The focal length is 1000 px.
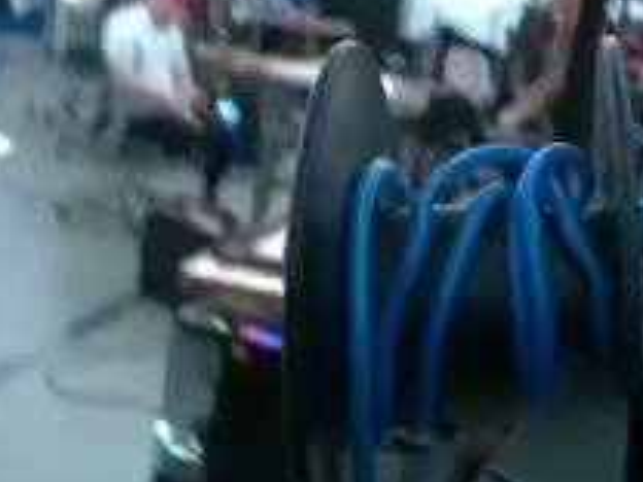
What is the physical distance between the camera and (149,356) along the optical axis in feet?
11.648

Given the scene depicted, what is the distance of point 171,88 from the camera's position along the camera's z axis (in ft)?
15.056

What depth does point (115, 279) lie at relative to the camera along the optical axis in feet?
13.754

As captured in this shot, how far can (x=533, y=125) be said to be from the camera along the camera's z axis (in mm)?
3525

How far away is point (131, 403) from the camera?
3.219 m

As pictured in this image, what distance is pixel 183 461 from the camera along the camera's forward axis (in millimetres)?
2695

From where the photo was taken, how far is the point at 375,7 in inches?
191.98

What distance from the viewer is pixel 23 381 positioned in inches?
128.67

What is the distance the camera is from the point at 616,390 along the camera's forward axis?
89 millimetres
